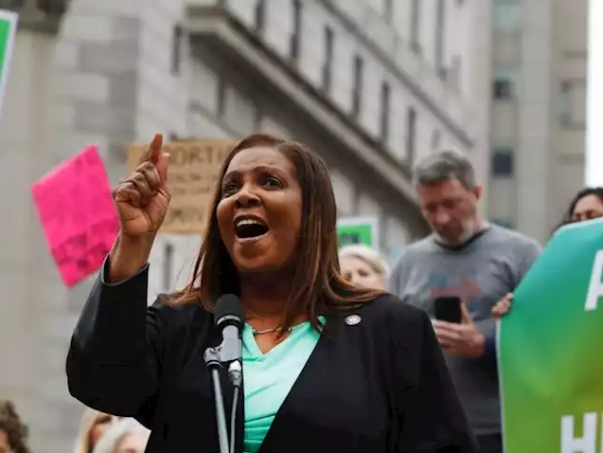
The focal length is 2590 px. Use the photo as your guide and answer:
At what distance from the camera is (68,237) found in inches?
569

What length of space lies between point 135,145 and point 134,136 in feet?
74.8

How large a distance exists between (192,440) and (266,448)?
16cm

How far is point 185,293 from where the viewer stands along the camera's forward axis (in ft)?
19.5

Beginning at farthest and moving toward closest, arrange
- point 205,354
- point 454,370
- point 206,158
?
point 206,158, point 454,370, point 205,354

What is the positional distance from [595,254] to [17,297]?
78.5ft

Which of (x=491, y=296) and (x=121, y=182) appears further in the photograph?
(x=491, y=296)

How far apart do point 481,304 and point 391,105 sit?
50.8 metres

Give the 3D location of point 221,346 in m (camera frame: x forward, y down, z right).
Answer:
(5.58, 0.26, -0.17)

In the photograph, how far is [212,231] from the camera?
5939 mm

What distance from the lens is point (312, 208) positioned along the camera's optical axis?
5884 millimetres

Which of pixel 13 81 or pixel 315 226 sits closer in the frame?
pixel 315 226

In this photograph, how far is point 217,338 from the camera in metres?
5.73

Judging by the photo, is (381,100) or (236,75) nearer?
(236,75)

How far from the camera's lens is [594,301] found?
407 inches

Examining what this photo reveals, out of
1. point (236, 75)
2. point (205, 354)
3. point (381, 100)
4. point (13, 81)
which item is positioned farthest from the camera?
point (381, 100)

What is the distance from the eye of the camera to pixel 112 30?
1510 inches

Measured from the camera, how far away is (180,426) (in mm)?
5634

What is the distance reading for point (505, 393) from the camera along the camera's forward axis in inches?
408

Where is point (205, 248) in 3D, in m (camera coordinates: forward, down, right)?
(5.93, 0.05, -0.22)

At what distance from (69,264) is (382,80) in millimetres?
46452

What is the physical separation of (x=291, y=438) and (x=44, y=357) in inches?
1224

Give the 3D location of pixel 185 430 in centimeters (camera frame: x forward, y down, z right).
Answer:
(563, 44, -25)
